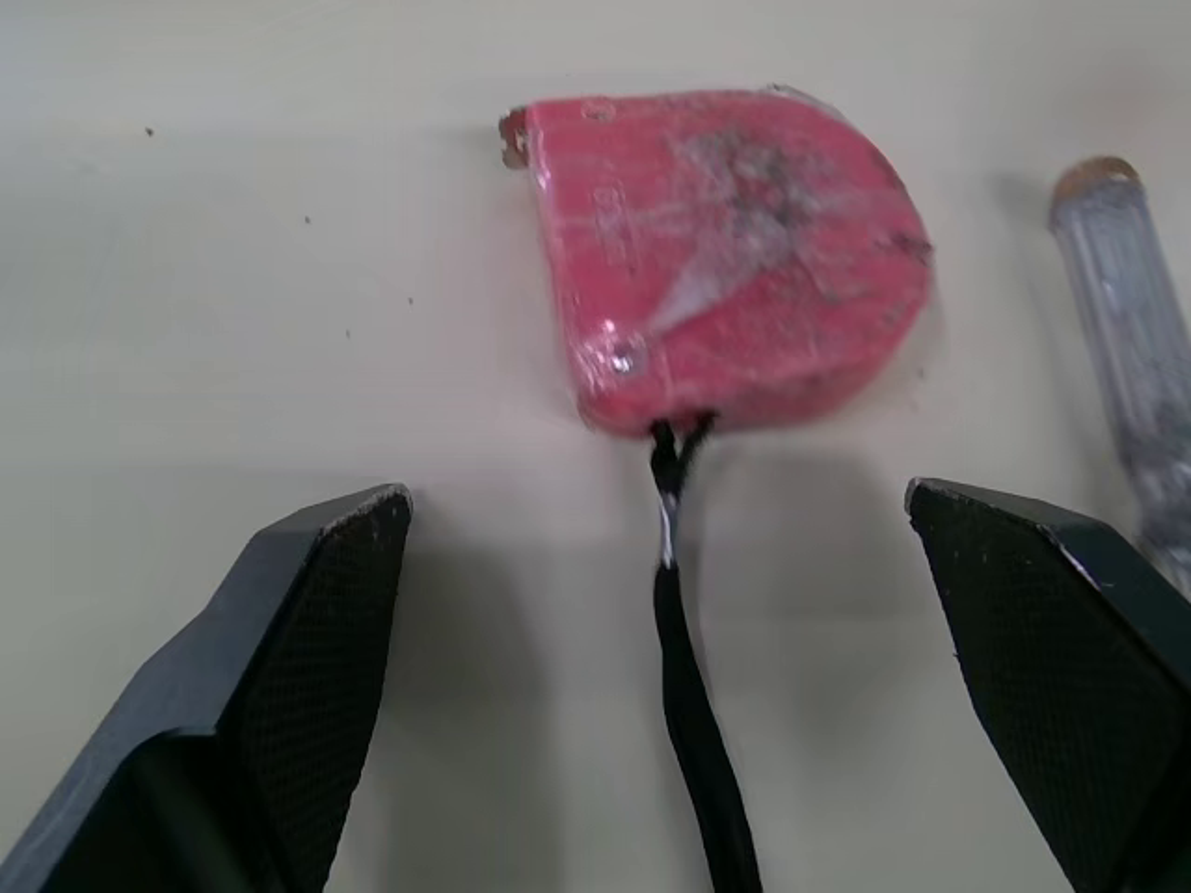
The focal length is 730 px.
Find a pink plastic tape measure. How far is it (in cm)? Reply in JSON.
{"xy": [726, 252], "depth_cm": 10.3}
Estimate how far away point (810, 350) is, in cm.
10.0
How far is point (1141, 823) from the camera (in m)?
0.062
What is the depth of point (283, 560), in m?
0.069
